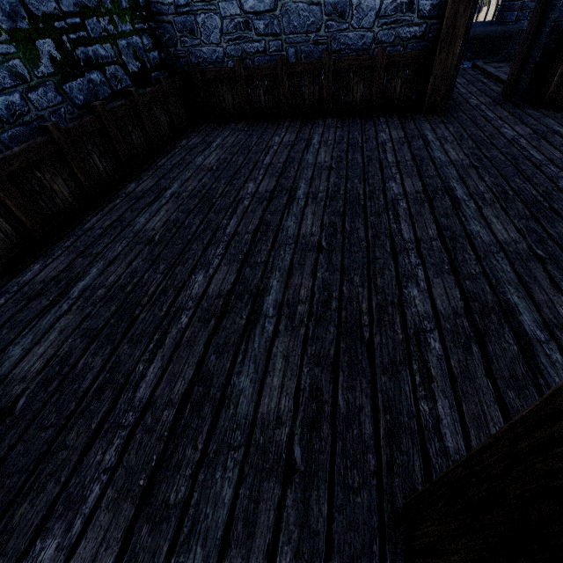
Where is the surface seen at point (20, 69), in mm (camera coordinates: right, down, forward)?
(-3198, -2605, 3451)

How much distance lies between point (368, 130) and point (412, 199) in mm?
2675

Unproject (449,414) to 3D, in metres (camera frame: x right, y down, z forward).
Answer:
(1.02, 0.81, 1.71)

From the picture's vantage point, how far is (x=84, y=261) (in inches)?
125

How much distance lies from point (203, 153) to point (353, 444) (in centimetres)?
533

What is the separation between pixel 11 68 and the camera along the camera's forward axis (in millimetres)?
3361

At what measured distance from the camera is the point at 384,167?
4203 mm

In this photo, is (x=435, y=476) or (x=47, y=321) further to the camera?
(x=47, y=321)

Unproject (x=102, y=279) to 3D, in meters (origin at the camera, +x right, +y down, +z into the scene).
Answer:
(-1.86, -0.02, 2.93)

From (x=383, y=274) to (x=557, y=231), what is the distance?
188 centimetres

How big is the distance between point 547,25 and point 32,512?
901 centimetres

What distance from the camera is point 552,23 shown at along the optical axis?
16.1 feet

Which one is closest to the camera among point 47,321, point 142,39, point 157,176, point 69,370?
point 69,370

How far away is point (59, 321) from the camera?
2.55 m

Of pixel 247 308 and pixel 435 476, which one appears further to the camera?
pixel 247 308

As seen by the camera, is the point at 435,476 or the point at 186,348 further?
the point at 186,348

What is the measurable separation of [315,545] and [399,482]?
529 millimetres

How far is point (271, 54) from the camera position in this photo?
577cm

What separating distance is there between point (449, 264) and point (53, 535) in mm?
3341

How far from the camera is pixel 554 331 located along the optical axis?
6.72 feet

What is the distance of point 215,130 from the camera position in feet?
20.6

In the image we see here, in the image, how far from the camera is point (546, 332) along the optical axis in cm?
205

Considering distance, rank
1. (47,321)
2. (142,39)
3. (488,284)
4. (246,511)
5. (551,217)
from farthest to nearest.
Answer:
1. (142,39)
2. (551,217)
3. (47,321)
4. (488,284)
5. (246,511)
